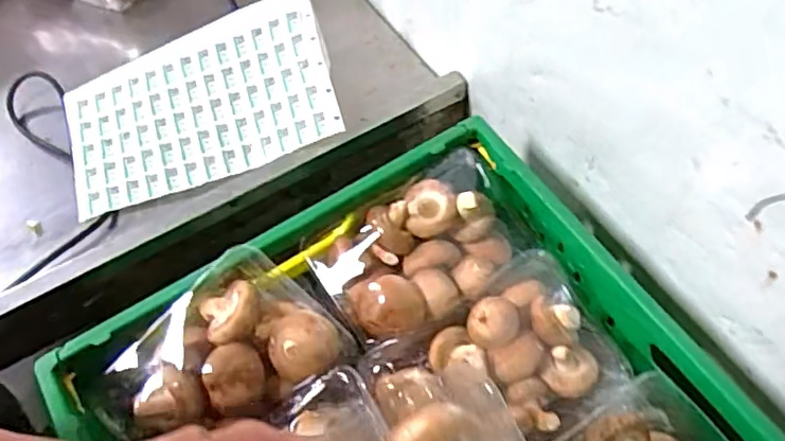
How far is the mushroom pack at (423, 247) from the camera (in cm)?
51.8
